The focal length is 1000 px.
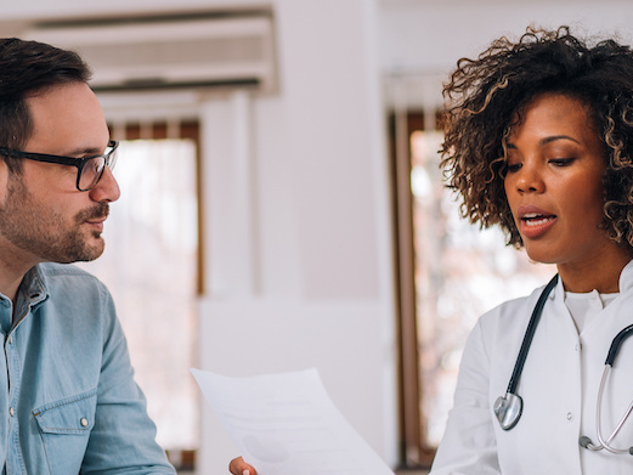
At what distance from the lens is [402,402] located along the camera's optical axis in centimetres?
435

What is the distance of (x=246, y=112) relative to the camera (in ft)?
14.3

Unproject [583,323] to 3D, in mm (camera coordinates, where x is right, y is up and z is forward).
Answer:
(439, -144, 1694)

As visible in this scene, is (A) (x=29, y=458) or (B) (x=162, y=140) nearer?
(A) (x=29, y=458)

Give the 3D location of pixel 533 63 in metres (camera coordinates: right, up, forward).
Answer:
(0.39, 0.31, 1.84)

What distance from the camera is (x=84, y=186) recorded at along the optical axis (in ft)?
4.78

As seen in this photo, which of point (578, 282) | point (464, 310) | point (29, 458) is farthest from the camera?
point (464, 310)

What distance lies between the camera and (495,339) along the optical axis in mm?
1755

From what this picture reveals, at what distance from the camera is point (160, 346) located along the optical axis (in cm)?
439

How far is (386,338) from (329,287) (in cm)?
33

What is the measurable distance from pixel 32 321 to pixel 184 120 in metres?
3.17

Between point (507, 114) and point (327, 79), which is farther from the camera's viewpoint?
point (327, 79)

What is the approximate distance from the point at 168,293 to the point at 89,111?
3008mm

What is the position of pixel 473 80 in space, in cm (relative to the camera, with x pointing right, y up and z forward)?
(30, 31, 200)

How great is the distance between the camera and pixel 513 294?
168 inches

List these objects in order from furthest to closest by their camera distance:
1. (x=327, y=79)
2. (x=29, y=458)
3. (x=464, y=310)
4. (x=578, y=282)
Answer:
1. (x=464, y=310)
2. (x=327, y=79)
3. (x=578, y=282)
4. (x=29, y=458)

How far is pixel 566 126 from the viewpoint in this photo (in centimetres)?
175

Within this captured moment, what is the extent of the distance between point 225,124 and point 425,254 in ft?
3.47

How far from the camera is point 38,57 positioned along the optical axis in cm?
144

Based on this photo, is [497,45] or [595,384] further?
[497,45]

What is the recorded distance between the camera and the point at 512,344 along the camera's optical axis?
1.72m

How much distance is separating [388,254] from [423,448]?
2.78ft

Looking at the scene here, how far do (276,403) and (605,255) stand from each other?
2.70 feet
